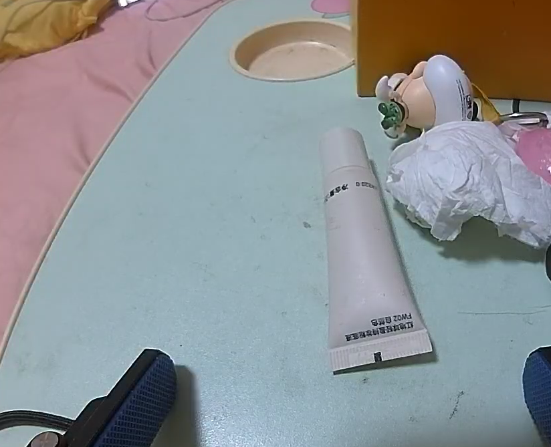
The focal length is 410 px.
1. distance from camera to the small figurine located at column 431, row 98?
(A) 7 cm
(B) 3 cm
(C) 14 cm
(D) 2 cm
C
2. Give me the range from the camera to the white tube located at column 361, row 248.
(A) 19 cm
(B) 7 cm
(C) 12 cm
C
3. In the actual world, the green table located at column 217, row 195 is how far from the orange box located at column 538, row 28?
(A) 16 cm
(B) 8 cm
A
4. the depth at the green table located at column 217, row 195?
(A) 16 cm
(B) 9 cm
(C) 27 cm
A
